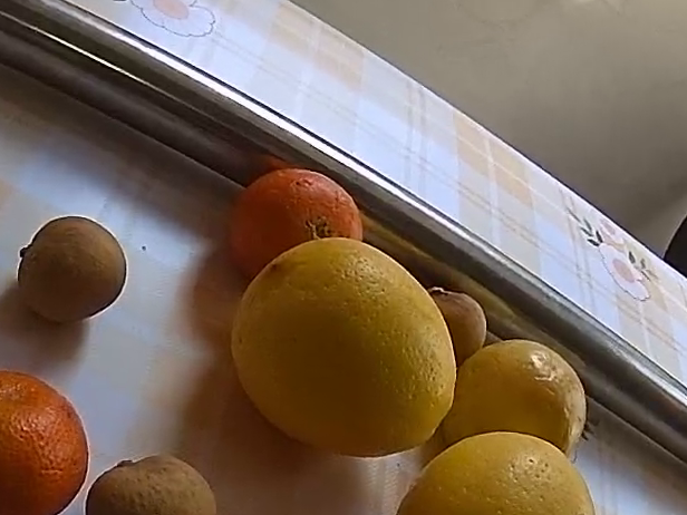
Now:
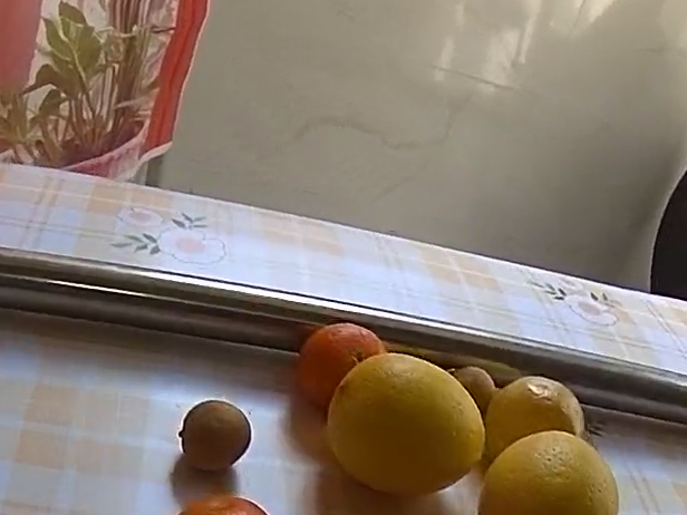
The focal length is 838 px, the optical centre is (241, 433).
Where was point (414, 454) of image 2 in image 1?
[346, 402]
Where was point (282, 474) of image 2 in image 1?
[150, 352]
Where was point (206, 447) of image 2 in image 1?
[53, 287]
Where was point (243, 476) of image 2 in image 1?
[94, 338]
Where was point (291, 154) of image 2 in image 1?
out of view
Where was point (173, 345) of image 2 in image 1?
[83, 122]
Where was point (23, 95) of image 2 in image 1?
out of view
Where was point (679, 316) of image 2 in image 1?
out of view
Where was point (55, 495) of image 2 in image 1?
out of view
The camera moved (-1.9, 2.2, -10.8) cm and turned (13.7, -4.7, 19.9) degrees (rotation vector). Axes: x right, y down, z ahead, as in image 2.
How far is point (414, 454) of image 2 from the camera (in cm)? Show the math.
In image 1: (346, 402)
Lens distortion: small
With the camera's turn undone = (346, 402) rotated by (-13.7, 4.7, -19.9) degrees = (435, 554)
Shift in y = 554 − 454 = 100 px
Pixels from centre = 554 − 433 = 121 px
Depth = (focal length × move down − pixels from centre × move ahead) ÷ shift = (838 × 2.2 − 121 × (-10.8)) ÷ 100 = (1843.6 − (-1306.8)) ÷ 100 = 3150.4 ÷ 100 = 31.5 cm
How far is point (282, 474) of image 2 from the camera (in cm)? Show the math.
In image 1: (150, 352)
Lens distortion: small
With the camera's turn undone = (150, 352) rotated by (-13.7, 4.7, -19.9) degrees = (230, 574)
Shift in y = 574 − 474 = 100 px
Pixels from centre = 574 − 433 = 141 px
Depth = (focal length × move down − pixels from centre × move ahead) ÷ shift = (838 × 2.2 − 141 × (-10.8)) ÷ 100 = (1843.6 − (-1522.8)) ÷ 100 = 3366.4 ÷ 100 = 33.7 cm
